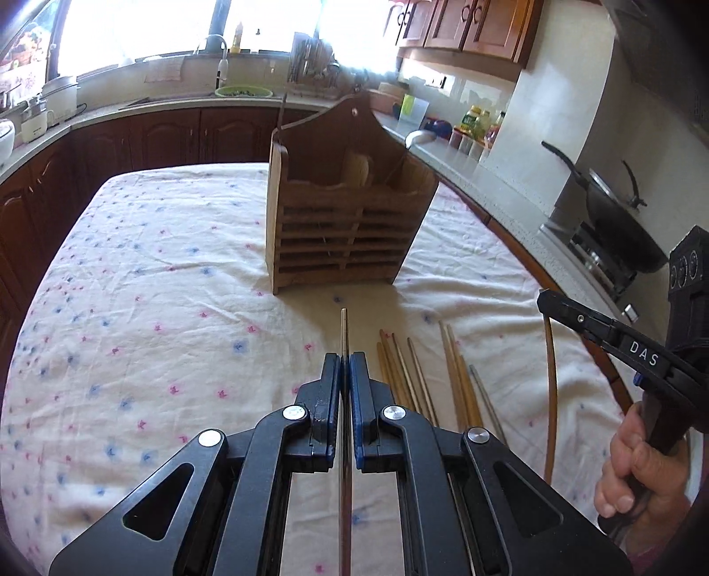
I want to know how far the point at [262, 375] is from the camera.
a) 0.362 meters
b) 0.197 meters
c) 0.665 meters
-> b
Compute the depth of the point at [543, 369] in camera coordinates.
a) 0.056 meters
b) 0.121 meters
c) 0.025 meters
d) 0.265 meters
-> d
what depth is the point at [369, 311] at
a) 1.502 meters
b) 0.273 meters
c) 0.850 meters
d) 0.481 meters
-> b
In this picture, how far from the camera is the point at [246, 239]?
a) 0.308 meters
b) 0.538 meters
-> a
